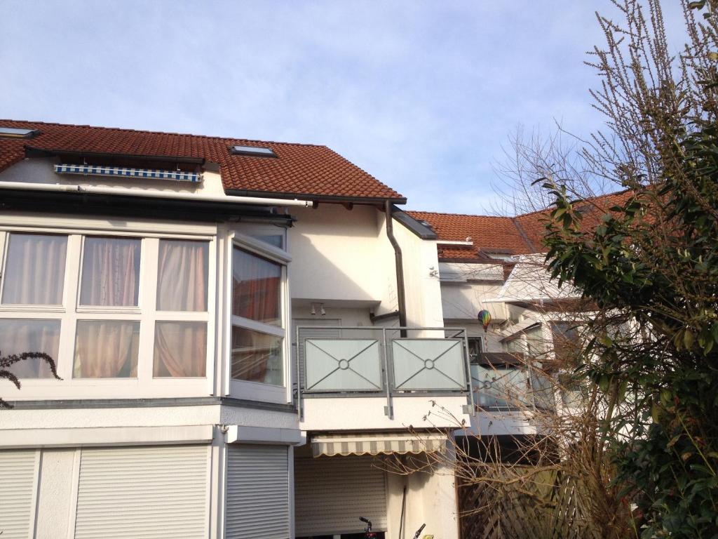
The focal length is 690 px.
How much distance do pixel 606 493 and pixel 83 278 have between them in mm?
7445

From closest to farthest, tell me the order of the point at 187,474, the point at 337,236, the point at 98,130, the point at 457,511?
the point at 187,474
the point at 457,511
the point at 337,236
the point at 98,130

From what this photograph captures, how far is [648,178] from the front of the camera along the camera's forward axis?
6.61 metres

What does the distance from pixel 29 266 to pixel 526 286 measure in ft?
34.5

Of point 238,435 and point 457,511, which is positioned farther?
point 457,511

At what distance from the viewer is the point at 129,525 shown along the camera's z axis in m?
8.59

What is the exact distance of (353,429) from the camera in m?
11.1

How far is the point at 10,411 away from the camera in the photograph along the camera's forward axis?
8.62 meters

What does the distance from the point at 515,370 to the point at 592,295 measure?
7398 millimetres

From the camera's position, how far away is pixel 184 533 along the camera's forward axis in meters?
8.72

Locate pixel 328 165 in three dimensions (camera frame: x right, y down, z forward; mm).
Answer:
(-734, -2506, 16516)

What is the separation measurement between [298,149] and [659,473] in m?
14.4

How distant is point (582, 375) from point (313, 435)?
5800mm

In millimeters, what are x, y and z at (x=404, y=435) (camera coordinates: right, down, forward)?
(753, 2719, 11250)

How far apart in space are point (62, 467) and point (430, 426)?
5.62 meters

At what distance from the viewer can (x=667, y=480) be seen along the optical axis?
237 inches

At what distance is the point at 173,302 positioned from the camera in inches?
381

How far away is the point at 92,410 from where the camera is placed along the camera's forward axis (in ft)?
29.1

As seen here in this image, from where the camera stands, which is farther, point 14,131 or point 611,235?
point 14,131

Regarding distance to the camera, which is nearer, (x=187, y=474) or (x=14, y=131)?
(x=187, y=474)

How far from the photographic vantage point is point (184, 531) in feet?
28.6

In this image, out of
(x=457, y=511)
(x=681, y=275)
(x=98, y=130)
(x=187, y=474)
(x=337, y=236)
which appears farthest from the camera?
(x=98, y=130)

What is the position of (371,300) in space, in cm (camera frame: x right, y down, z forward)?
(27, 64, 1405)
